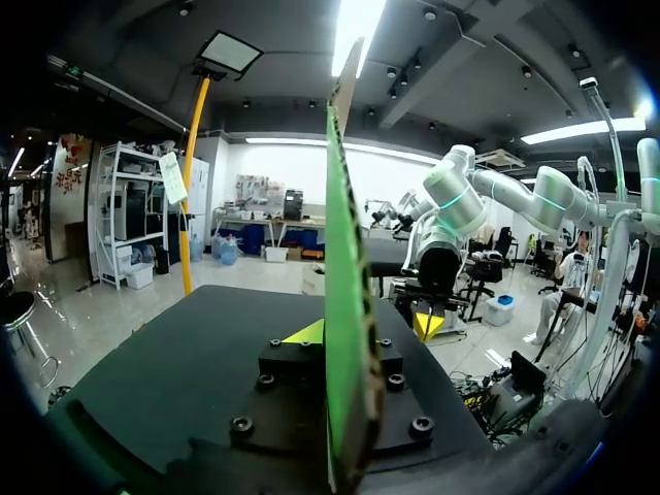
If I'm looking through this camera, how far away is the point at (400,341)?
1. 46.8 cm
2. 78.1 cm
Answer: 1
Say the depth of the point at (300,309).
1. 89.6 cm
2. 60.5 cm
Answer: 2
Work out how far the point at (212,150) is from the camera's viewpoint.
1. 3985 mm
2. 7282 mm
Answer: 1
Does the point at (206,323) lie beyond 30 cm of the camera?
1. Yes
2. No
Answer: 1
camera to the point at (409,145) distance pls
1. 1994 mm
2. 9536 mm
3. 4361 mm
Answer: 3
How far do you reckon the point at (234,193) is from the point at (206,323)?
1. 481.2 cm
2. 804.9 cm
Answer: 1
